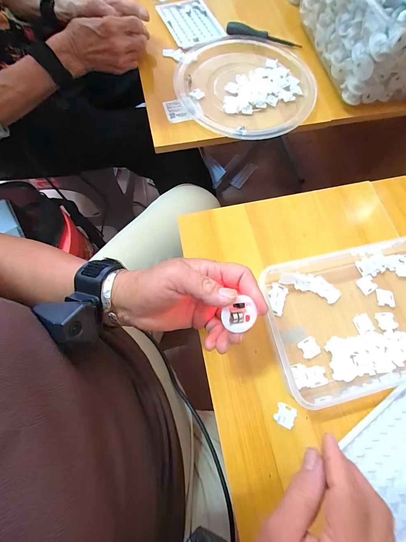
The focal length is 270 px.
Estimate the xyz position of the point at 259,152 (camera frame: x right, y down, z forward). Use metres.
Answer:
(0.205, -0.421, 0.901)

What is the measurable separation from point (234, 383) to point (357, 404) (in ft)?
0.45

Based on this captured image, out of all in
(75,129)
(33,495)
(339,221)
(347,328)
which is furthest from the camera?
(75,129)

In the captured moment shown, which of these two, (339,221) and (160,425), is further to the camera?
(339,221)

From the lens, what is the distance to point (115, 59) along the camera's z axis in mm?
412

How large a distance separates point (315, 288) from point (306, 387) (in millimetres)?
114

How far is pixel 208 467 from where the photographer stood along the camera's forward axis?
1.163ft

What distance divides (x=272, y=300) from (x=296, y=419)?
0.417 feet

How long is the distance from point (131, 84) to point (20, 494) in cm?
54.5

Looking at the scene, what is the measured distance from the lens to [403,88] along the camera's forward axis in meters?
0.39

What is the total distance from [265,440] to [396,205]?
35.6 cm

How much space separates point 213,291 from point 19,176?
2.044 ft

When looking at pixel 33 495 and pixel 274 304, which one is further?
pixel 274 304

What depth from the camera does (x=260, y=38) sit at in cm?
45.9

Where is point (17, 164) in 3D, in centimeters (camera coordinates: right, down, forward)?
(-38.9, -22.9, 58.1)

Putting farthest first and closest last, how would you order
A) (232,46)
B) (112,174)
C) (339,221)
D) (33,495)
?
(112,174) → (232,46) → (339,221) → (33,495)

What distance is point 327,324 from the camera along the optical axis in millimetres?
314

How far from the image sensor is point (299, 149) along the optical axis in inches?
34.26

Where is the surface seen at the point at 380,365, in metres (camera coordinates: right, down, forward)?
(0.202, 0.106, 0.296)

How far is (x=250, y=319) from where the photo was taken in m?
0.24

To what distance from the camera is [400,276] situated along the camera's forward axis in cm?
32.8

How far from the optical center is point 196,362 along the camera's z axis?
2.708 ft

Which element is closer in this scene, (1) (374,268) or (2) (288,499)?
(2) (288,499)
